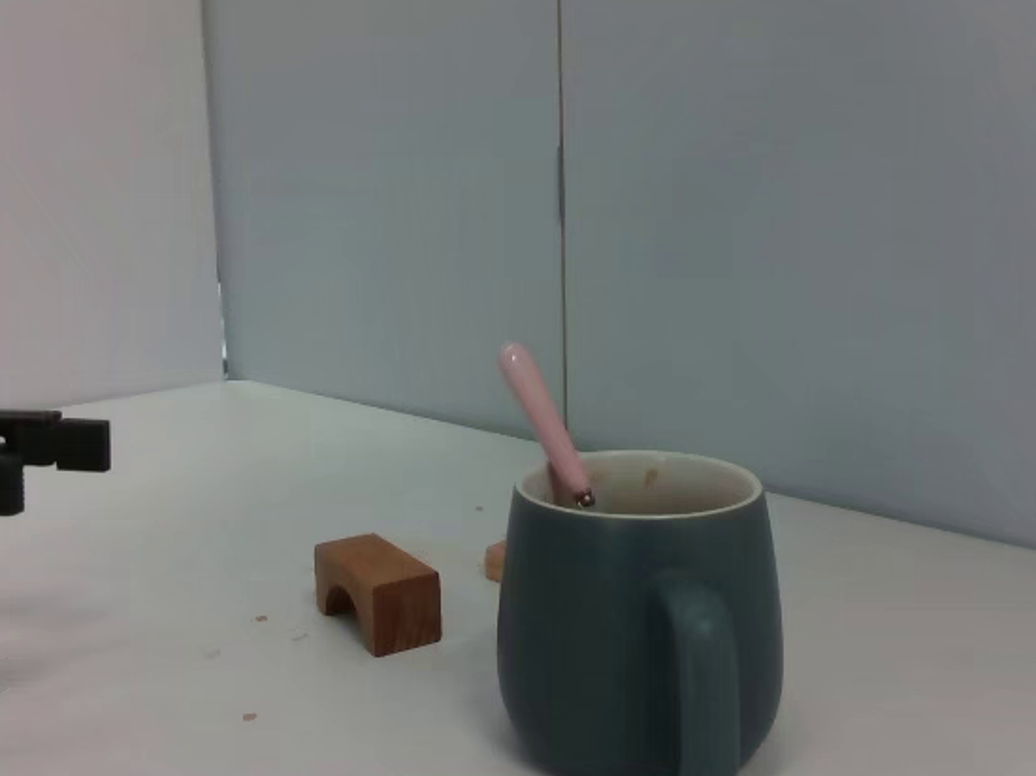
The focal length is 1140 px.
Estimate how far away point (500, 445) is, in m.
0.771
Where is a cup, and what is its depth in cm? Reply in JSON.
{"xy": [633, 618], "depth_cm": 32.9}
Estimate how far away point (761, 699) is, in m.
0.352
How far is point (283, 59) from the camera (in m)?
0.884
